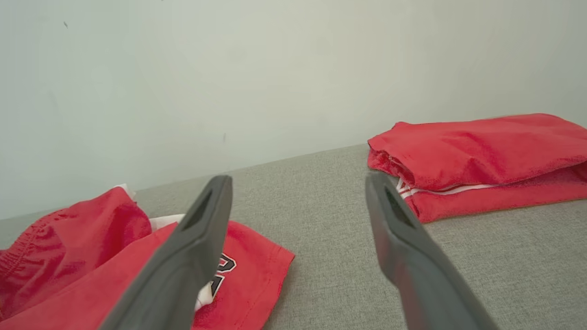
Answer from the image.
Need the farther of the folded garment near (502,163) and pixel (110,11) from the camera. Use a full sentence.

Depth comparison of the folded garment near (502,163) and pixel (110,11): the farther is pixel (110,11).

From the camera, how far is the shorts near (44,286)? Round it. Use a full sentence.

The shorts near (44,286) appear at a camera distance of 29 cm.

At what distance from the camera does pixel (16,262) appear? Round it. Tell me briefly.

In camera coordinates, pixel (16,262) has a depth of 30 cm.

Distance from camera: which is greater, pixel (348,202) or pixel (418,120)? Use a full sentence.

In terms of distance to the camera, between pixel (348,202) and pixel (418,120) the larger belongs to pixel (418,120).

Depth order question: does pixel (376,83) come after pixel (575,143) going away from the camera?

yes

